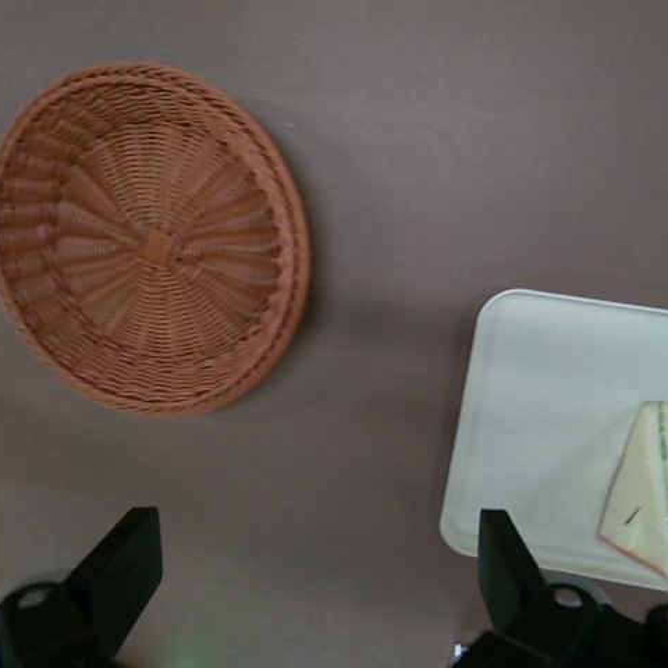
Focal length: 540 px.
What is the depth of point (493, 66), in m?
0.431
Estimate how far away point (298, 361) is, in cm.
51.4
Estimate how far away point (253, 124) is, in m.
0.407
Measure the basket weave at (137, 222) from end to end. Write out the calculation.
Real size ≈ 28.7 cm
Edge pixels: (53, 86), (242, 393)
Size in pixels = √((242 − 53)² + (393 − 86)²) = 361 px
